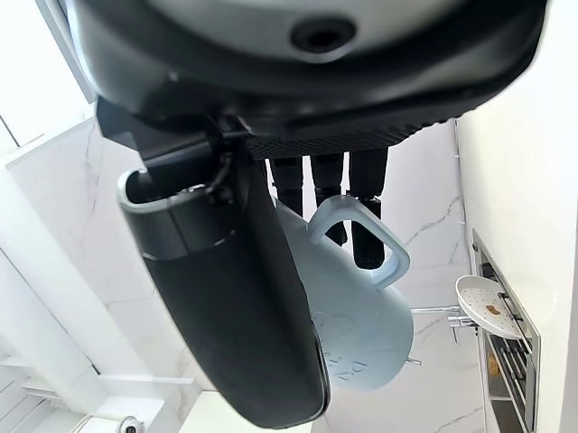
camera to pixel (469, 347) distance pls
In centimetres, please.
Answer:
105.9 centimetres
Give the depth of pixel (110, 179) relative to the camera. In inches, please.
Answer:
43.1 inches
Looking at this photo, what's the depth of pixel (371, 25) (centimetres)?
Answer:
4.4 centimetres
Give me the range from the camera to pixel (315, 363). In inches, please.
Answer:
4.2 inches
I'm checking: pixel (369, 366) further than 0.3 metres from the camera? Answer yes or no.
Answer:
no
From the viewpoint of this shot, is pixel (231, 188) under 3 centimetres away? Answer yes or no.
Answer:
no
